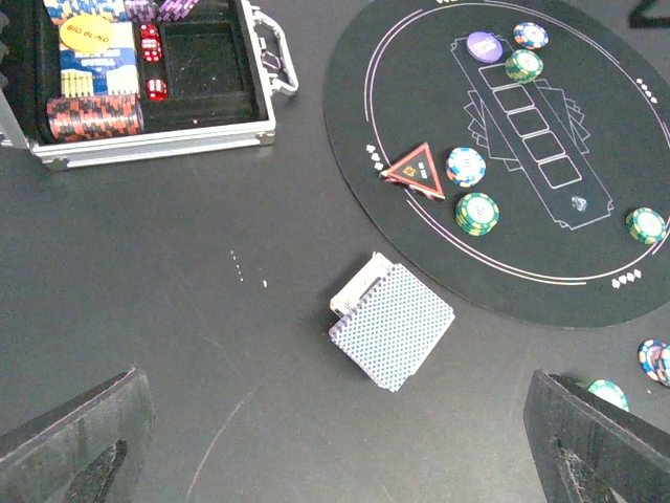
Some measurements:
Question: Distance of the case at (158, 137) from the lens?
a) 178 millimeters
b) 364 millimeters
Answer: b)

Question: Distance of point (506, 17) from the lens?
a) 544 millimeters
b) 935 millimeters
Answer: a)

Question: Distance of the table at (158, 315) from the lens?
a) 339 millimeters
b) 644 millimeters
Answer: a)

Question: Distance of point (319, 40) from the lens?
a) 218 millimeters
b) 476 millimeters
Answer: b)

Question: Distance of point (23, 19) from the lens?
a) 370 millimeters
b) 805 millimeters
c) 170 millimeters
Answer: a)

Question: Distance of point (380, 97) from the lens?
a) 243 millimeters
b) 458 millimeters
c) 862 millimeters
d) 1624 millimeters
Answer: b)

